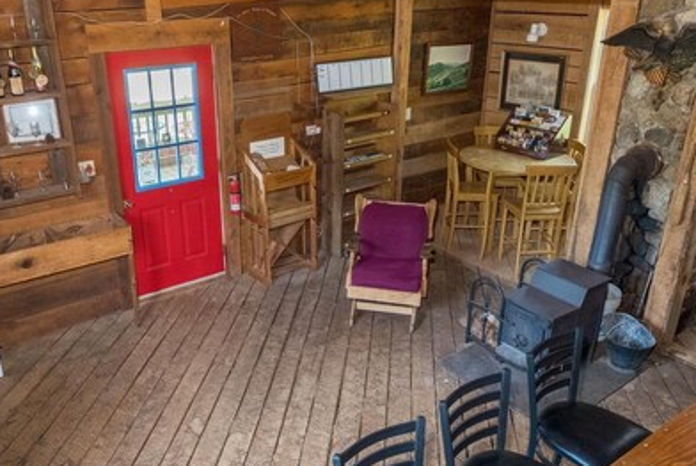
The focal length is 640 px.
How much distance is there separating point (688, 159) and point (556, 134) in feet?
7.01

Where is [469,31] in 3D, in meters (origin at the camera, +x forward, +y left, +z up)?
(6.47, -1.18, 1.98)

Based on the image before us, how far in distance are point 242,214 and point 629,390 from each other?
2.96 metres

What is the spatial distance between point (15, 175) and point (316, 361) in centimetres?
229

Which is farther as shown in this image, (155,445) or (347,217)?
(347,217)

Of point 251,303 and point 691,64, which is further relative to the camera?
point 251,303

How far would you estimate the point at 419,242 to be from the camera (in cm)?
479

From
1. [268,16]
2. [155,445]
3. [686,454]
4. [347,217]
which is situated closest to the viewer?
[686,454]

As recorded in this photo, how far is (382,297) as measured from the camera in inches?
176

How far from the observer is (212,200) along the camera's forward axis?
16.5ft

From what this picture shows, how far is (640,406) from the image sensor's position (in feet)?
12.6

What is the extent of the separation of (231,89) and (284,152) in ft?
2.37

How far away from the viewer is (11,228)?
3.97m

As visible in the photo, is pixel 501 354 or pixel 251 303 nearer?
pixel 501 354

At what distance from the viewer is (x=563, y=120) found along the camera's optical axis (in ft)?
20.1

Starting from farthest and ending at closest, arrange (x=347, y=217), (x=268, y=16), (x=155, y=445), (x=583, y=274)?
(x=347, y=217) > (x=268, y=16) > (x=583, y=274) > (x=155, y=445)

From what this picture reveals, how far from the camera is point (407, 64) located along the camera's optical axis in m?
5.74

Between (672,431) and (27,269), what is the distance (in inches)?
138

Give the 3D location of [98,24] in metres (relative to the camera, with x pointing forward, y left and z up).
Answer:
(3.97, 1.59, 1.33)

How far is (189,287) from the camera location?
5.06 m

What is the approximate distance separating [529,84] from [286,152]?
2.84 metres

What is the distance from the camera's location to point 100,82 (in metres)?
4.11

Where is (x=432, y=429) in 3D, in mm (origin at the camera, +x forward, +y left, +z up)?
(3550, -455, -1078)
